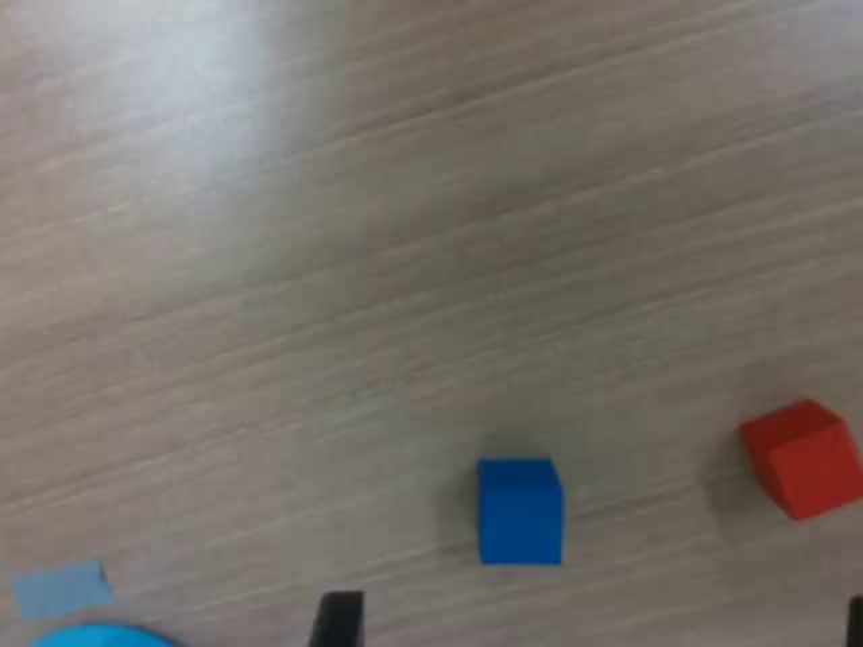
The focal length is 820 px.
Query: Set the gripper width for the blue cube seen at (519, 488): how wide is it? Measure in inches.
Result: about 1.0 inches
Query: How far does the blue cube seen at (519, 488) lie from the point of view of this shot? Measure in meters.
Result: about 0.254 meters
